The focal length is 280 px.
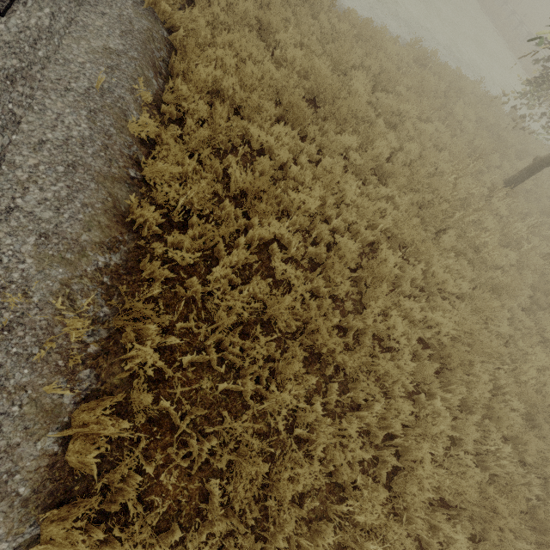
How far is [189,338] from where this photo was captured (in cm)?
366

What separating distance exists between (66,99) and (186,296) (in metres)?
3.06

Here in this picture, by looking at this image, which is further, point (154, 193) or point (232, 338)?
point (154, 193)

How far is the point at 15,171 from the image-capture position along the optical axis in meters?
3.05

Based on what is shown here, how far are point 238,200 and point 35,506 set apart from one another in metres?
4.39

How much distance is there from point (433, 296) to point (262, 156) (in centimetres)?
467

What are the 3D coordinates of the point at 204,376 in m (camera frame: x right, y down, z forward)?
(-0.91, 1.32, 3.56)

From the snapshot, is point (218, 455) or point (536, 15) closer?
point (218, 455)

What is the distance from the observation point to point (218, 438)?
3273 millimetres

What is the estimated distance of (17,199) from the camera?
2947 millimetres

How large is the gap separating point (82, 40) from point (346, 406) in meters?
6.84

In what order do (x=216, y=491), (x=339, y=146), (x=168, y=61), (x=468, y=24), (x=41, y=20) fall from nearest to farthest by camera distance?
1. (x=216, y=491)
2. (x=41, y=20)
3. (x=168, y=61)
4. (x=339, y=146)
5. (x=468, y=24)

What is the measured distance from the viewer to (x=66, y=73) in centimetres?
381

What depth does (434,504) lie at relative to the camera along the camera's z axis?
4.05m

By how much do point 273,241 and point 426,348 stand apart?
12.1ft

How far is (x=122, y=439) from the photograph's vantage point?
291 cm

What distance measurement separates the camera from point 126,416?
3006 millimetres

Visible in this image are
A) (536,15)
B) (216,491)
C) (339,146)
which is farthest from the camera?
(536,15)

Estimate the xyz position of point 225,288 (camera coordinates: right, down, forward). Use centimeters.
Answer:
(-69, 19, 387)

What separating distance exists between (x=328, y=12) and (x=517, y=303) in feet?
35.0

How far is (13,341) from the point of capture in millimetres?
2496

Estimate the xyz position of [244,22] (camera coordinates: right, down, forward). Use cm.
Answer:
(-74, -614, 670)

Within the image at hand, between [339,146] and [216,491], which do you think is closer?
[216,491]
